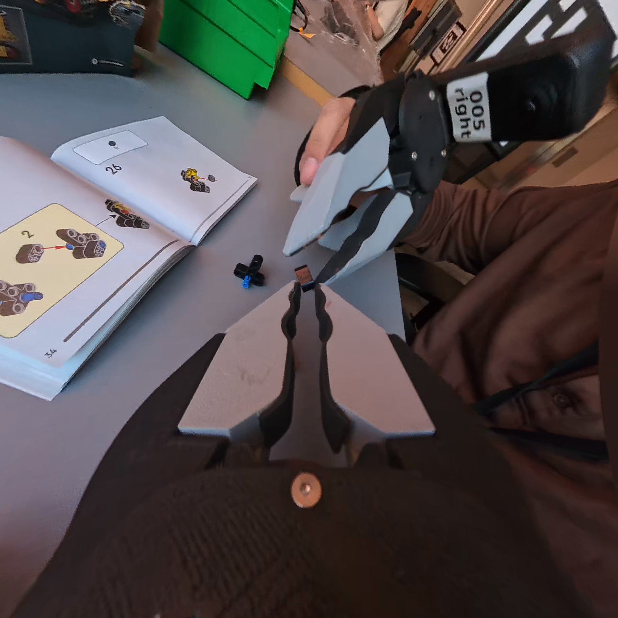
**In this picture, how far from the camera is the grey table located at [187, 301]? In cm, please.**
16.9

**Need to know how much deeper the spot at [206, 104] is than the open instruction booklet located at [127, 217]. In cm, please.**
14.7

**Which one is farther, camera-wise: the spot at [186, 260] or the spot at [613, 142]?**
spot at [613, 142]

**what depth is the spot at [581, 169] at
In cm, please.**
373.0

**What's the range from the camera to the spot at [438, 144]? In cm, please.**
19.2

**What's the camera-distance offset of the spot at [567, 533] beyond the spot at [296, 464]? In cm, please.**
3.2

